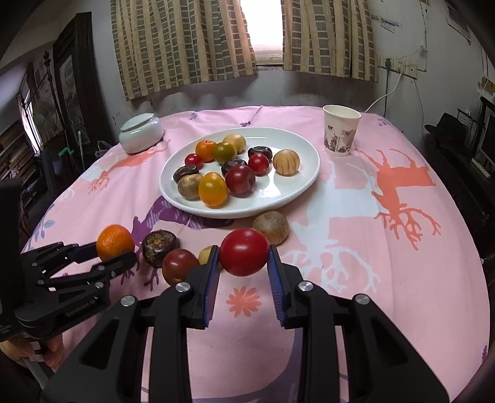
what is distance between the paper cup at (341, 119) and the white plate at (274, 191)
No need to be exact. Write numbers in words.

seventeen centimetres

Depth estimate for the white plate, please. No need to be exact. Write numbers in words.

twenty-six centimetres

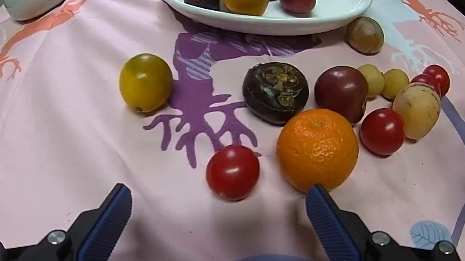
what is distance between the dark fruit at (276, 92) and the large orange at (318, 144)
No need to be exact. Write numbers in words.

five centimetres

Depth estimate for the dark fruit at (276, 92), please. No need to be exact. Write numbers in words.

fifteen centimetres

